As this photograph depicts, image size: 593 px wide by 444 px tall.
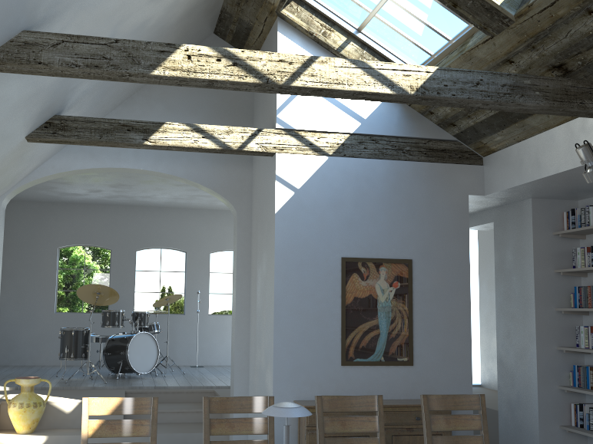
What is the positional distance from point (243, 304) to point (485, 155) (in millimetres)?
3067

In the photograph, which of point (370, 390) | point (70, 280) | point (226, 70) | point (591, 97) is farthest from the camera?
point (70, 280)

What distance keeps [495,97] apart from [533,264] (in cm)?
271

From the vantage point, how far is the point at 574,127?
5.79m

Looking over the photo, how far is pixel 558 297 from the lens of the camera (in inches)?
284

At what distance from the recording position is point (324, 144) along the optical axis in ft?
22.4

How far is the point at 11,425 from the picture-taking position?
759cm

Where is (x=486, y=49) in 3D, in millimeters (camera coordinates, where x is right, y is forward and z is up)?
(1524, 5580, 1389)

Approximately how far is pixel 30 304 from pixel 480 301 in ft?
25.2

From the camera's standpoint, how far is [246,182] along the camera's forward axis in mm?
7871

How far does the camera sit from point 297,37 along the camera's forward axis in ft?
22.6

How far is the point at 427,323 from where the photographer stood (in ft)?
22.4

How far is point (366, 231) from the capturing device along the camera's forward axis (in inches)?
268

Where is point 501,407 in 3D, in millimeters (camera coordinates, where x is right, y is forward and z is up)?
(2274, 7666, -2063)

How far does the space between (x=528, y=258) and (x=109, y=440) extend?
494 cm

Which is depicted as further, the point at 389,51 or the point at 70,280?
the point at 70,280

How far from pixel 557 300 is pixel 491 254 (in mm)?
2884

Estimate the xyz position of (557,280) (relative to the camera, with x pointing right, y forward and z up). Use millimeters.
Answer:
(2713, 7251, -610)

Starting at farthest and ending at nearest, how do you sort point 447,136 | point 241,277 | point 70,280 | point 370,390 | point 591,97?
point 70,280 → point 241,277 → point 447,136 → point 370,390 → point 591,97

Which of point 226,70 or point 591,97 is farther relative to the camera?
point 591,97

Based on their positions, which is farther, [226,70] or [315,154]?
[315,154]

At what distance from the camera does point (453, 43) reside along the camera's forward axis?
6148 mm

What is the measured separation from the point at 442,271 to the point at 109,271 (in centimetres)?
739
